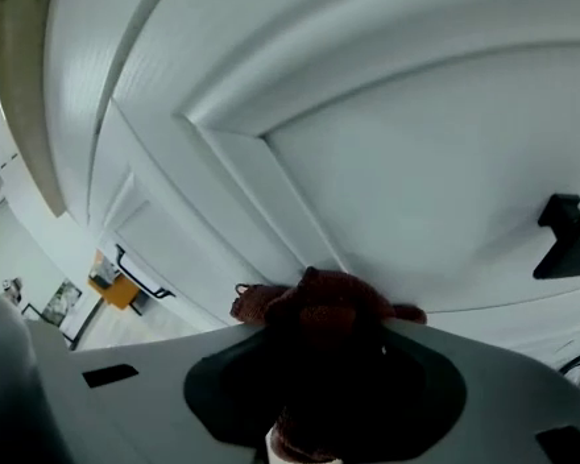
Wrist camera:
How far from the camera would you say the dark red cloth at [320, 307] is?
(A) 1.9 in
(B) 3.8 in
(B)
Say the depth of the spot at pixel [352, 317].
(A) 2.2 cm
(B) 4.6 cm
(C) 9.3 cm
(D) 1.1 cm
(C)
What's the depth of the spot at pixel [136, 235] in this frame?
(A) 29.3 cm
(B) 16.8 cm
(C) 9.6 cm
(B)
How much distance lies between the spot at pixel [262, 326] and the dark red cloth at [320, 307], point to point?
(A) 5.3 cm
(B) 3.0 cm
(B)
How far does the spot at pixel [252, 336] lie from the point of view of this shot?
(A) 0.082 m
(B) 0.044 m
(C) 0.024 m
(A)
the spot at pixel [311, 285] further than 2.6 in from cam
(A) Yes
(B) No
(A)
